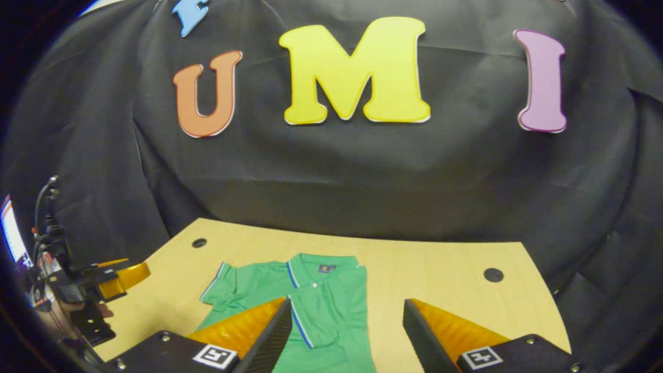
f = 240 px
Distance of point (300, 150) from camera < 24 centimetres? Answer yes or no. no
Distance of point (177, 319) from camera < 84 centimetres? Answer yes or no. yes
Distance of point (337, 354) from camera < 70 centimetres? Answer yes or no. yes
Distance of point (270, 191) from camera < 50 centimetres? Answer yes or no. no
